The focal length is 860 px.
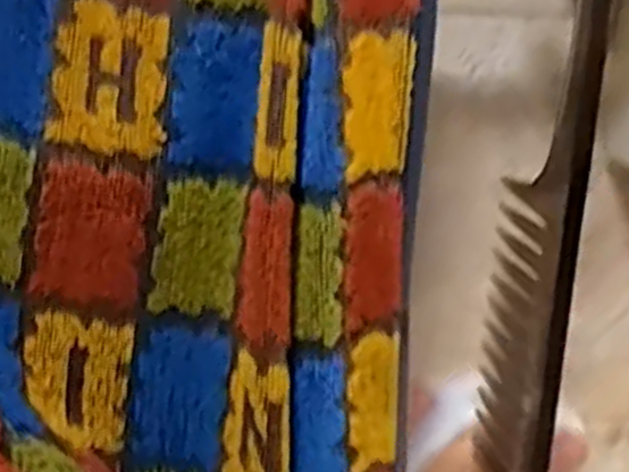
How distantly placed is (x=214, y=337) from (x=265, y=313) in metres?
0.035

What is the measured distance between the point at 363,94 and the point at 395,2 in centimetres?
2.9

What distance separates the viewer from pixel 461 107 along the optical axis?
1.151 ft

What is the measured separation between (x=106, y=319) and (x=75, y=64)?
0.264 feet

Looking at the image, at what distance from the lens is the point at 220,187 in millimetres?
275

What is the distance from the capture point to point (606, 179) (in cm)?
36.6

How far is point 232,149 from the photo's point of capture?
274 mm

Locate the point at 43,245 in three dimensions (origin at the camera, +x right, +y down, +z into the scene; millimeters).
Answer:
(-83, 3, 261)

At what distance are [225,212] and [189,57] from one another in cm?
5.2

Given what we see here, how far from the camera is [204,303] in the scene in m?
0.281

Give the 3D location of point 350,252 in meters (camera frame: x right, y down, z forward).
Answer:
(0.011, 0.005, 0.268)

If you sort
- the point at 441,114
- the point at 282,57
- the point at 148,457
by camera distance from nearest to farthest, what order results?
1. the point at 282,57
2. the point at 148,457
3. the point at 441,114

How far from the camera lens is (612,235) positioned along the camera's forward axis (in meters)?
0.374

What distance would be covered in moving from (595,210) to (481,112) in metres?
0.065

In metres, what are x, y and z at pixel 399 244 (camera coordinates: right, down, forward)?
(0.026, 0.002, 0.272)

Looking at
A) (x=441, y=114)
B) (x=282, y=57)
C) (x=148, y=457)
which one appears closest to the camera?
(x=282, y=57)

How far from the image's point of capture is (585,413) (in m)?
0.396

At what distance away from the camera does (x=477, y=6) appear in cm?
33.8

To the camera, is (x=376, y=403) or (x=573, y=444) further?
(x=573, y=444)

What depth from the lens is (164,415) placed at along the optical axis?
0.282 m

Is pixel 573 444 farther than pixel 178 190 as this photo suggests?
Yes

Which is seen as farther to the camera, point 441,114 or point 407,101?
point 441,114

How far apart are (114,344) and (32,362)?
26 mm
